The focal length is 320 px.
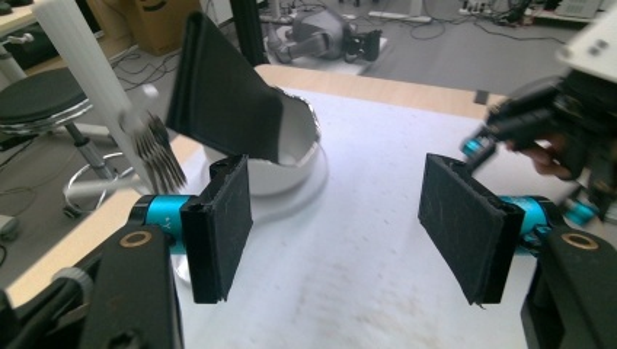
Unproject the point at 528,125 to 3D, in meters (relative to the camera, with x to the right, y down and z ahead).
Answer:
(0.196, -0.044, 0.280)

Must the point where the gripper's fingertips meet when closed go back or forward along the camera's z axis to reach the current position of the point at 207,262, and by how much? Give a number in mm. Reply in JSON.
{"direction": "back", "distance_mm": 38}

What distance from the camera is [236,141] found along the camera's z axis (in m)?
0.29

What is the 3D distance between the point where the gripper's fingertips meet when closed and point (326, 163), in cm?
30.7

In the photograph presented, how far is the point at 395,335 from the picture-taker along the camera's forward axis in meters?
0.27

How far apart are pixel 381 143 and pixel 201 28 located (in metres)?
0.30

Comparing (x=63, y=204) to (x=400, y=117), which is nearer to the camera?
(x=400, y=117)

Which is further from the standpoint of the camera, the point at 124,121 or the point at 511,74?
the point at 511,74

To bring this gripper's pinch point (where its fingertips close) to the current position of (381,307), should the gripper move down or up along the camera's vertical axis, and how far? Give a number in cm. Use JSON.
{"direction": "down", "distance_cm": 11.5}

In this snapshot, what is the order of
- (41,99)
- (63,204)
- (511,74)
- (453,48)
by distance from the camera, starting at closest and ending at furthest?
1. (41,99)
2. (63,204)
3. (511,74)
4. (453,48)

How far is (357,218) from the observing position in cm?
36.4

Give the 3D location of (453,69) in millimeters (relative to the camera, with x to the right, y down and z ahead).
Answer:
(847, -620, 1845)

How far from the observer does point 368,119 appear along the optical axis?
1.636ft

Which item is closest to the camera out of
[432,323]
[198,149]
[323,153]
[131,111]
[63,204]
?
[131,111]

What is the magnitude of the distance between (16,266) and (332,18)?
6.062 feet

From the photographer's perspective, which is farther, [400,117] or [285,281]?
[400,117]

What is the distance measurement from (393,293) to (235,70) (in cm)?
25.3

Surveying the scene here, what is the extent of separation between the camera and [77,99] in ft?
2.92

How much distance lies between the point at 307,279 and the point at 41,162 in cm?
184.1

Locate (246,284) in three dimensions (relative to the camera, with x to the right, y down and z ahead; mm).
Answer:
(-62, 110, 316)

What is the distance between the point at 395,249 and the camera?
33.2cm

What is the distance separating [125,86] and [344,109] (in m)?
2.01

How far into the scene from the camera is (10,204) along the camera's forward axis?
136.9 centimetres

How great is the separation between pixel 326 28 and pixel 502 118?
170.2 cm

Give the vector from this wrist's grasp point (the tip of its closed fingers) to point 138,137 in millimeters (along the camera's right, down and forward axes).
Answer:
(-111, -30, 74)

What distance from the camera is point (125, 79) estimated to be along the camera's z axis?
209.7cm

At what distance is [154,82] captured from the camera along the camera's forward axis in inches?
80.49
